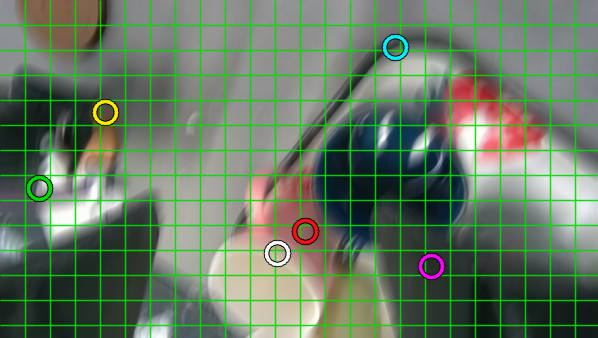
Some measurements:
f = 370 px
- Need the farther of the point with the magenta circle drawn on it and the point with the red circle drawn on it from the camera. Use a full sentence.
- Between the point with the magenta circle drawn on it and the point with the red circle drawn on it, the object deeper in the scene is the point with the red circle drawn on it.
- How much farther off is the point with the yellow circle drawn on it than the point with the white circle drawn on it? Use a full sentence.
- Relative to the camera, the point with the yellow circle drawn on it is deeper than the point with the white circle drawn on it by 10.9cm.
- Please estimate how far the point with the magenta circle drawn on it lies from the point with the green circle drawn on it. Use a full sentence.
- A string stretched from the point with the magenta circle drawn on it to the point with the green circle drawn on it would measure 28.5cm.
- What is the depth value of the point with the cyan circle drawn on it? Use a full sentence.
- From where the picture was taken, the point with the cyan circle drawn on it is about 26.0cm away.
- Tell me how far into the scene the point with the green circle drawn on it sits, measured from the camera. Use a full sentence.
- The camera is separated from the point with the green circle drawn on it by 26.7cm.
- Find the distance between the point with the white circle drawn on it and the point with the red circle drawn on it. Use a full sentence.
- From the point with the white circle drawn on it to the point with the red circle drawn on it it is 2.6cm.
